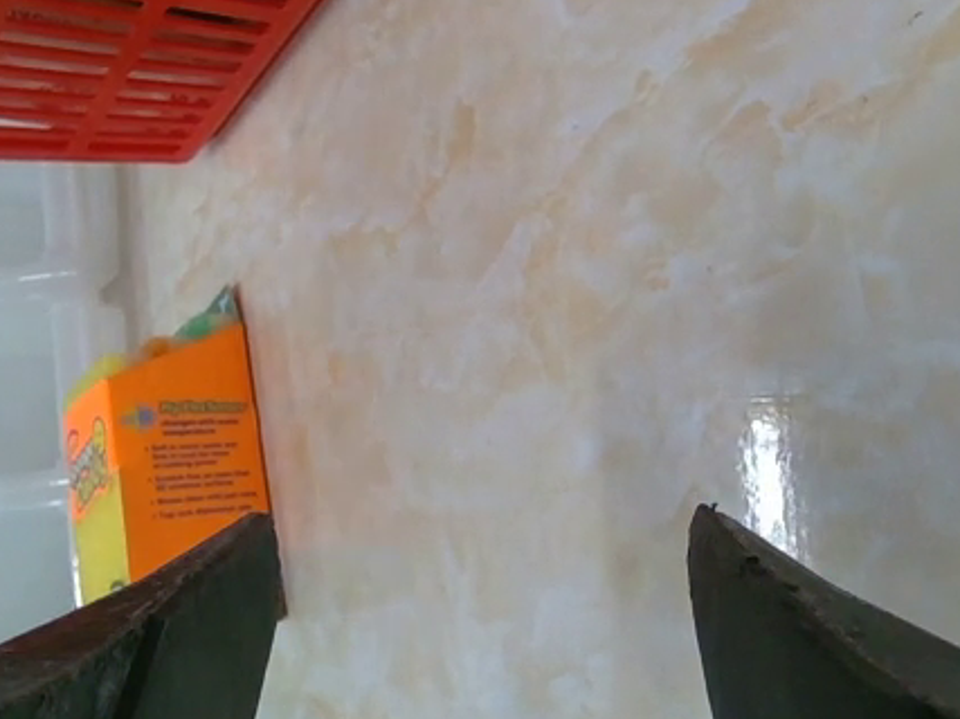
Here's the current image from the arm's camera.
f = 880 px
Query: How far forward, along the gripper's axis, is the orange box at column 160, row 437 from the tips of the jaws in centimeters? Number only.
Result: 15.1
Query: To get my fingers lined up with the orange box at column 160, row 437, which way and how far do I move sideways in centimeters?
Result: left by 14.3
